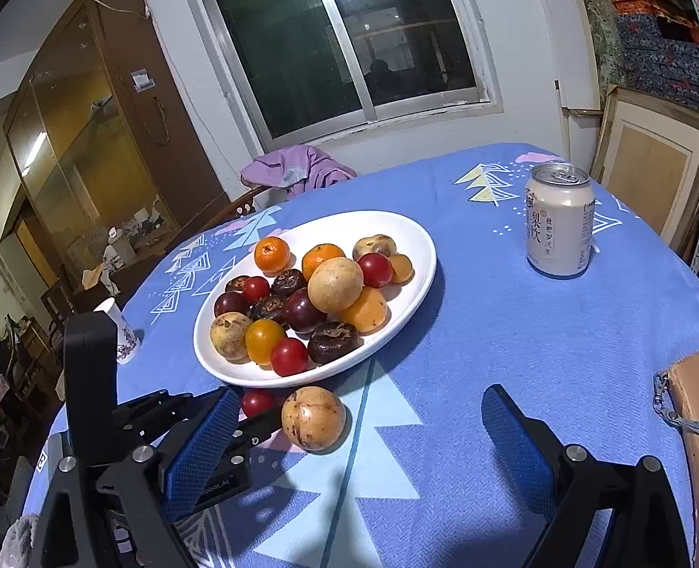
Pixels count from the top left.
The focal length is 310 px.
Which is closer to the camera if you compare pixel [384, 165] and pixel [444, 118]?
pixel [444, 118]
Is it pixel [500, 547] or pixel [465, 146] that's farther from the camera?
pixel [465, 146]
Estimate the camera's range to pixel [587, 445]. [m]
0.122
